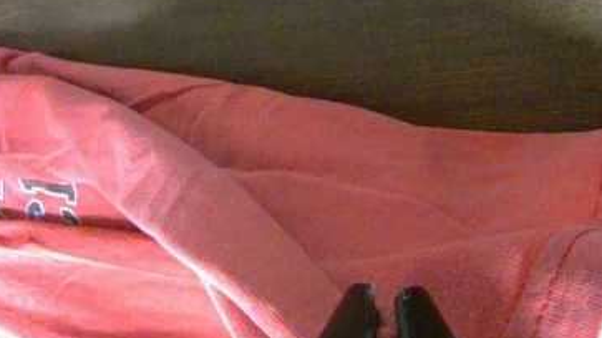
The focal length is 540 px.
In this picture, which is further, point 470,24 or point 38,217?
point 38,217

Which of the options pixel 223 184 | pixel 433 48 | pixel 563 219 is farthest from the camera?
pixel 223 184

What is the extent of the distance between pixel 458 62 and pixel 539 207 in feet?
0.229

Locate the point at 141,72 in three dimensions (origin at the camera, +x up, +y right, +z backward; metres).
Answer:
(0.053, -0.085, -0.304)

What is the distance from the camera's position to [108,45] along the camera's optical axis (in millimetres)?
322

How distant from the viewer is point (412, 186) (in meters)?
0.235

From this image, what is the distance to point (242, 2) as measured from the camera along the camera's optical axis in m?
0.268

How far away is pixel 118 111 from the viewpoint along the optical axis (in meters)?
0.294

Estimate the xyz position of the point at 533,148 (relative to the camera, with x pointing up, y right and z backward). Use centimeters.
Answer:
(0.8, 9.6, -21.2)

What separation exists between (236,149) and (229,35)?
5.9cm

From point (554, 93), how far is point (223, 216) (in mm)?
155

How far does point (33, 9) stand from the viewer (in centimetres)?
34.4

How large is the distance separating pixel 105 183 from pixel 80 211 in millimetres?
85

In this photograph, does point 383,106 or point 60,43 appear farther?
point 60,43

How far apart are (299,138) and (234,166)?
0.038 meters

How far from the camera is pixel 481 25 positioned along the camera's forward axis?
8.38 inches

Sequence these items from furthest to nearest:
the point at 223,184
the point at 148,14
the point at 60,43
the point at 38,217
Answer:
the point at 38,217 → the point at 60,43 → the point at 148,14 → the point at 223,184

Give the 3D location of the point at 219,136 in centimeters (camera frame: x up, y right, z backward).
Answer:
(1.7, -3.9, -27.5)

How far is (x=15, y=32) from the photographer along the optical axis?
35.8 centimetres

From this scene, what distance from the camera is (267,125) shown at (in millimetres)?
263

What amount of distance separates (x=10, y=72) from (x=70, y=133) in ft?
0.250

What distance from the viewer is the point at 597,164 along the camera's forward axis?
19.6 cm

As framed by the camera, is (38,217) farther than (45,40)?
Yes
